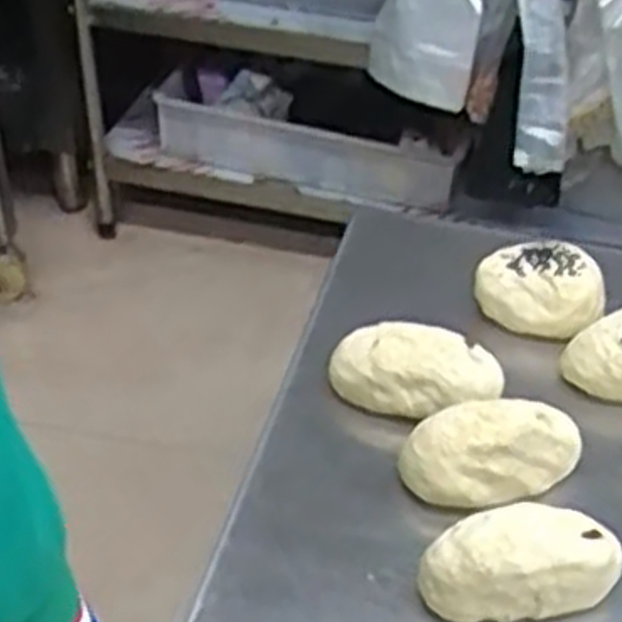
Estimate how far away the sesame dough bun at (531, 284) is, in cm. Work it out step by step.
Edges: (473, 290), (605, 290)
Real span ≈ 9.0 cm
Apparent span = 605 - 473 = 132 px
Focal length ≈ 1130 px
Depth = focal length * real span / apparent span = 1130 * 9.0 / 132 = 77.0 cm
